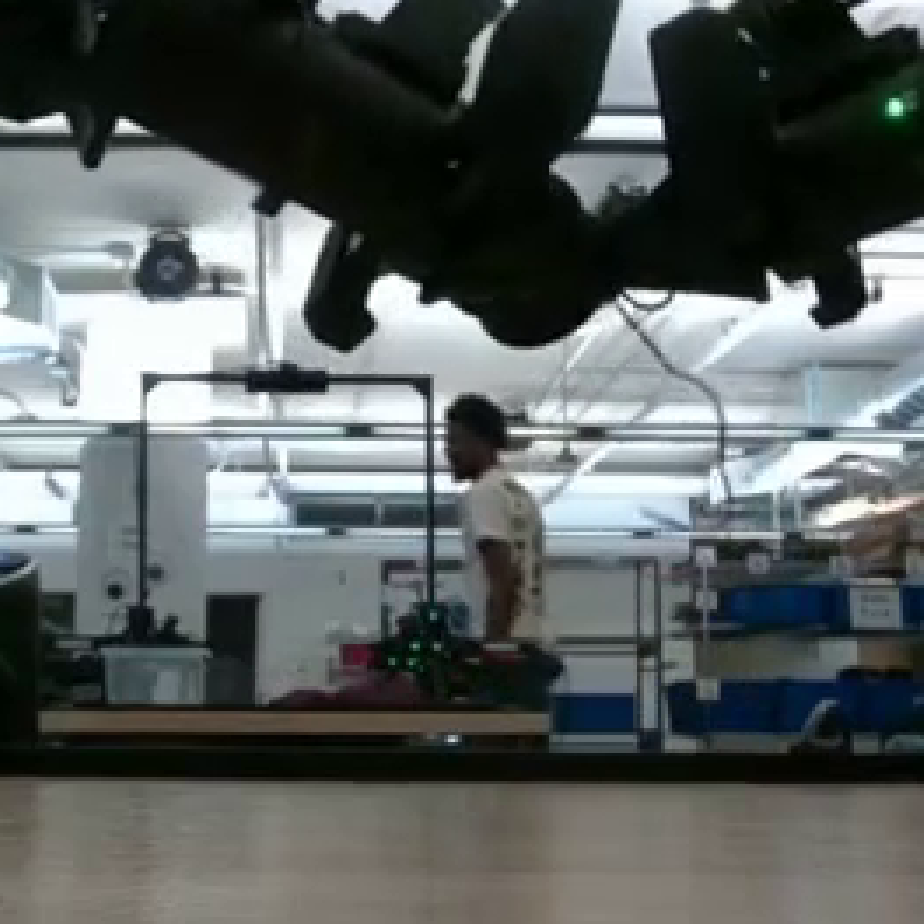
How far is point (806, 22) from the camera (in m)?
0.41
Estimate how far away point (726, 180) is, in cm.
37.6
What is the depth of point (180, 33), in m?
0.38
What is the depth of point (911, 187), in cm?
40.6
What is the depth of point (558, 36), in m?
0.34
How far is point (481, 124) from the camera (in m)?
0.37
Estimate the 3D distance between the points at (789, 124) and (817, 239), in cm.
4.3
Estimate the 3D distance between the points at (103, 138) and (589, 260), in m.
0.19
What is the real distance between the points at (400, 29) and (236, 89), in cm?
6.8
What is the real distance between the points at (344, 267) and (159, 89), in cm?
11.8
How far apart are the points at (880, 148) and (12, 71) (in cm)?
30.7
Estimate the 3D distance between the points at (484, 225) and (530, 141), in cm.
5.9
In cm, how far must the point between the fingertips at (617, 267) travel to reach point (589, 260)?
2.3
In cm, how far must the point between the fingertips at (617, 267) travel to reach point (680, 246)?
2.5
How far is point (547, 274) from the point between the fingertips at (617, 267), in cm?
3.3
